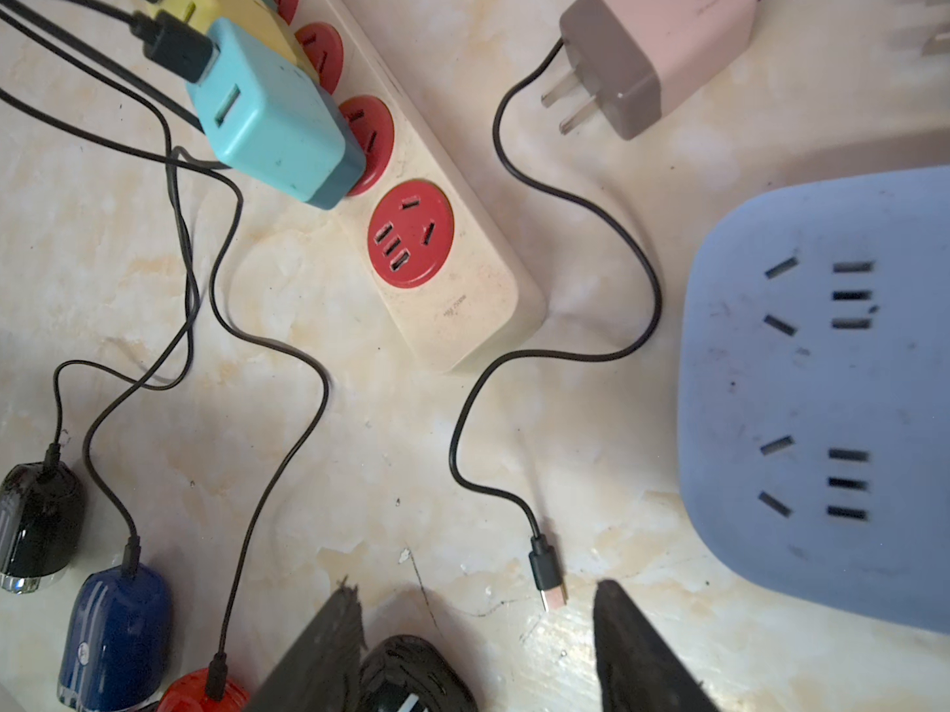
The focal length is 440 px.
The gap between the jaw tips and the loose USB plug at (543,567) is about 6.8 cm.
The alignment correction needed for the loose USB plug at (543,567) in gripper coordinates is 2.3 cm right and 4.3 cm down.
